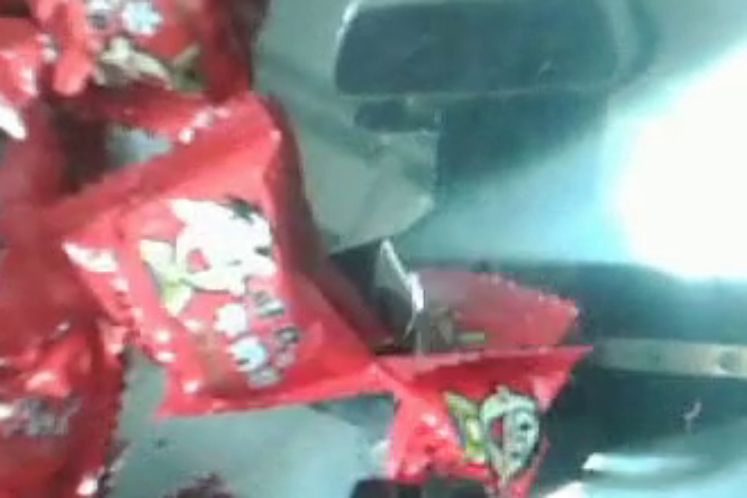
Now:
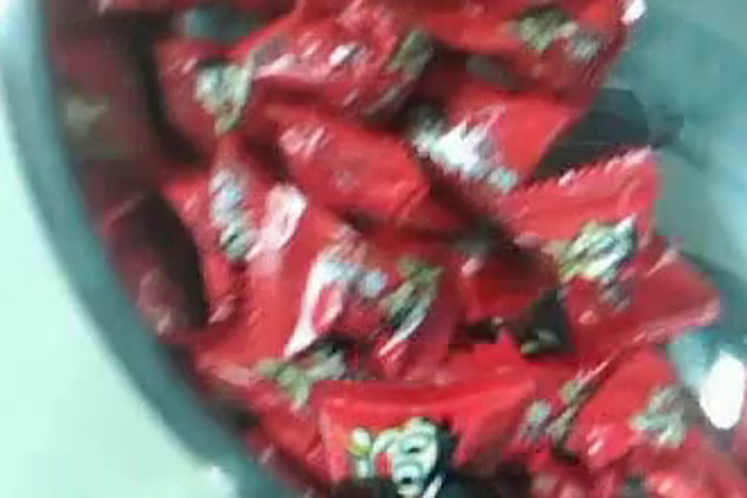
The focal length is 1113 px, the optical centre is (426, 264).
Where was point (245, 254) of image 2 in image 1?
out of view
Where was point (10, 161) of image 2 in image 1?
out of view
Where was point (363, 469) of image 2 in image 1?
moved
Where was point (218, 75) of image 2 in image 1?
out of view
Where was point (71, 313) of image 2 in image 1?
out of view
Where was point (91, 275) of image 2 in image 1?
out of view
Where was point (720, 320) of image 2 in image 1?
out of view
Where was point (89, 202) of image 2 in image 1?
out of view
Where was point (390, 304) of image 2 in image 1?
out of view
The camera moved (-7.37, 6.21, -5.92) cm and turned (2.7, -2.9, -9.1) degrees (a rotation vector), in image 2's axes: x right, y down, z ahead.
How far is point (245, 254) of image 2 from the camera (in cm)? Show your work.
Match in image 1: out of view, so can't triangulate
Estimated depth ≈ 19.7 cm
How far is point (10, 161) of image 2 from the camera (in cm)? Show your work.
Match in image 1: out of view, so can't triangulate
Estimated depth ≈ 23.5 cm
